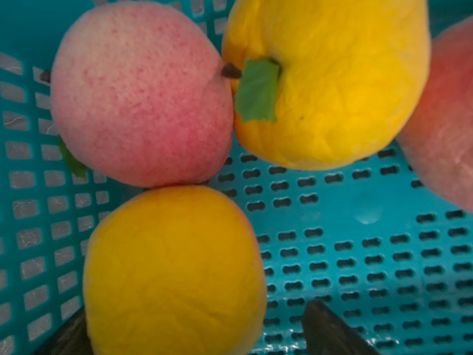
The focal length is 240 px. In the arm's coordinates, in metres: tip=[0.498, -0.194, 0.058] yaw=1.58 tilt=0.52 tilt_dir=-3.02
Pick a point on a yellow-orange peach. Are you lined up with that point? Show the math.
Yellow-orange peach: pixel (172, 285)
Where the gripper would land: (202, 310)
Offset right in the picture ≈ -0.008 m
Offset up in the picture ≈ 0.019 m
Picture right, in the arm's axes = (cos(yaw), sin(yaw)) = (cos(1.58), sin(1.58)) = (-0.009, 1.000)
Picture up, in the arm's axes = (-sin(yaw), cos(yaw)) = (-1.000, -0.009)
Move = offset right * picture right + offset up * picture up = -0.008 * (-0.009, 1.000) + 0.019 * (-1.000, -0.009) = (-0.019, -0.008) m
New position = tip + move = (0.498, -0.194) + (-0.019, -0.008) = (0.479, -0.202) m
Distance to move = sqrt((-0.019)^2 + (-0.008)^2) = 0.021 m
Lined up (within 0.02 m)? 0.021 >= 0.02, so no
